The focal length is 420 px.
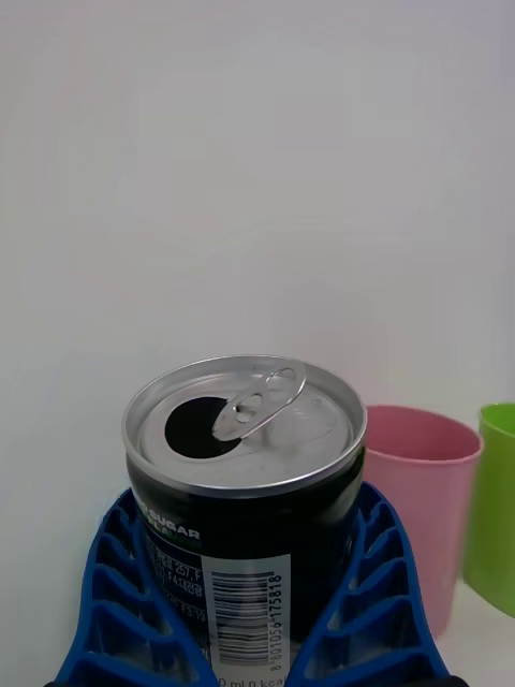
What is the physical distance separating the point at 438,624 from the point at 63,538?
41.2 centimetres

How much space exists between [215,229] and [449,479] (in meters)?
0.333

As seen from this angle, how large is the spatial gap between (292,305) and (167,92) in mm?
228

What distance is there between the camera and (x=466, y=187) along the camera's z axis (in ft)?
2.034

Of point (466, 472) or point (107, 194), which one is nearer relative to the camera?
point (107, 194)

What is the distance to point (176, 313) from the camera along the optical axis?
1.226 feet

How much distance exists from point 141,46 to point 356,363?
0.395m

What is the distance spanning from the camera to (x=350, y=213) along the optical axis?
486 millimetres

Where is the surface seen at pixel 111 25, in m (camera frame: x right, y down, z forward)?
(-0.108, -0.238, 0.310)

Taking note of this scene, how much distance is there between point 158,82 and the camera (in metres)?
0.336

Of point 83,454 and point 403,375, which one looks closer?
point 83,454

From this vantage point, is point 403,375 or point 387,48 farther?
point 403,375

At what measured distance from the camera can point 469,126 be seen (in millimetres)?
599

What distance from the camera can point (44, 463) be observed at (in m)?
0.326

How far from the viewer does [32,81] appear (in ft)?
0.944

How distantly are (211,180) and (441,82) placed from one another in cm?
38.6

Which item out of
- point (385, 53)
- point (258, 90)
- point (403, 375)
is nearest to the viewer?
point (258, 90)

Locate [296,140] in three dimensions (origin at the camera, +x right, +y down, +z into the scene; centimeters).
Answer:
(4.1, -20.9, 42.7)

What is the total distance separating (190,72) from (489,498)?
55.7 centimetres

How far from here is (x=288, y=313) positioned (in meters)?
0.453

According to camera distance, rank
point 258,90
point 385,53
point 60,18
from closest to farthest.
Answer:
point 60,18
point 258,90
point 385,53

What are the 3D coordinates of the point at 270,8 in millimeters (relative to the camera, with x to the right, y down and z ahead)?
(14, -314, 389)

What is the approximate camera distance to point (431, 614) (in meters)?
0.460
